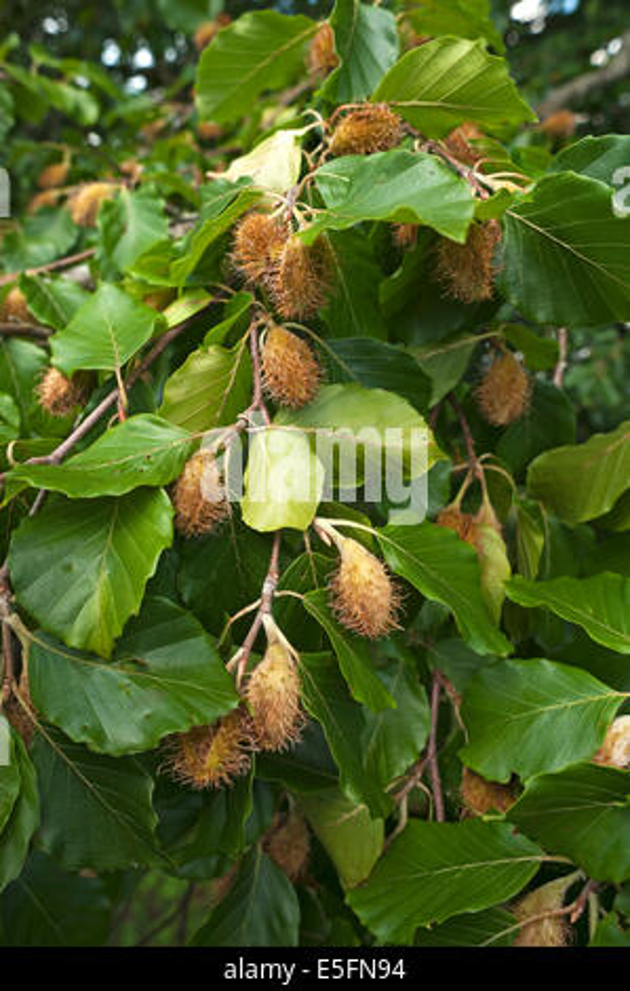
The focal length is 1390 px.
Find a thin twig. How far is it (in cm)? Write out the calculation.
Pixel: (260, 612)
Edges: (237, 684), (281, 532)
Size in pixels = √((281 - 237)² + (684 - 532)²) = 158 px
True size ≈ 3.9 cm
Distance = focal length · true size / size in pixels = 1390 · 3.9 / 158 = 34.3 cm
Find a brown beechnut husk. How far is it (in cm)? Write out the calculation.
Pixel: (274, 701)
Edges: (274, 642), (274, 749)
Size in pixels = 749 - 642 = 107 px
True size ≈ 2.6 cm
Distance = focal length · true size / size in pixels = 1390 · 2.6 / 107 = 33.8 cm
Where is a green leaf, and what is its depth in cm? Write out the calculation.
Pixel: (133, 684)
Edges: (32, 698), (224, 669)
Size in pixels = √((224 - 32)² + (698 - 669)²) = 194 px
True size ≈ 4.7 cm
Distance = focal length · true size / size in pixels = 1390 · 4.7 / 194 = 33.7 cm
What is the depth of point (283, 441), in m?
0.345
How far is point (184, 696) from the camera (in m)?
0.331
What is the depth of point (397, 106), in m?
0.376
